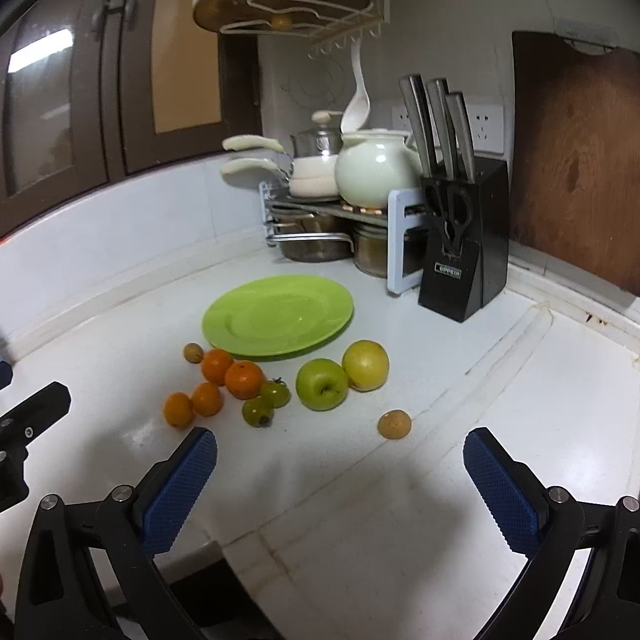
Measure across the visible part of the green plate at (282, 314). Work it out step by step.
Physical size: about 21.6 cm
Opposite edges: (203, 328), (352, 303)
Apparent size = sqrt((352 - 203)^2 + (328 - 303)^2) = 151 px
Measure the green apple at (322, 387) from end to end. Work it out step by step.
Physical size: about 4.9 cm
Opposite edges: (322, 358), (322, 410)
Apparent size = 410 - 358 = 52 px
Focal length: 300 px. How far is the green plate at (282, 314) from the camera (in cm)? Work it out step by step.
Distance from the camera = focal length * physical size / apparent size = 300 * 21.6 / 151 = 42.9 cm
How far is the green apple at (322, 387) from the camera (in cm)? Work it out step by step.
Distance from the camera = focal length * physical size / apparent size = 300 * 4.9 / 52 = 28.3 cm
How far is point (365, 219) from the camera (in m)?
0.435
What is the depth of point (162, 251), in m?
0.569
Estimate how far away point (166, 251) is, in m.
0.574
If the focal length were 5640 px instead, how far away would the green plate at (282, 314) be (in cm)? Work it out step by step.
Distance from the camera = focal length * physical size / apparent size = 5640 * 21.6 / 151 = 806.8 cm
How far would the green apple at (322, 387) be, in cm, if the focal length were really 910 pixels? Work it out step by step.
Distance from the camera = focal length * physical size / apparent size = 910 * 4.9 / 52 = 85.8 cm
